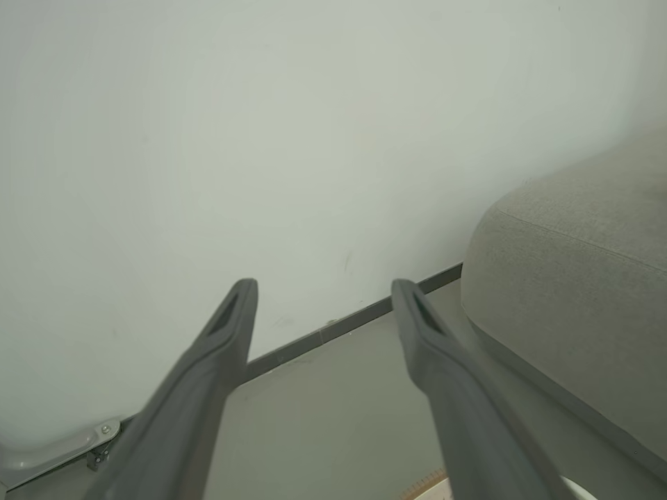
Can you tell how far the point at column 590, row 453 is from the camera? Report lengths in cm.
~52.4cm
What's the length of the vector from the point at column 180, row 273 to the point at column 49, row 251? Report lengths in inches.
~8.1in
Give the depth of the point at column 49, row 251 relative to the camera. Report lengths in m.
~0.530m
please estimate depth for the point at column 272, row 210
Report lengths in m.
~0.672m
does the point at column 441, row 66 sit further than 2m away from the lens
no
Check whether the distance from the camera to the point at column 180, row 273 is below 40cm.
no
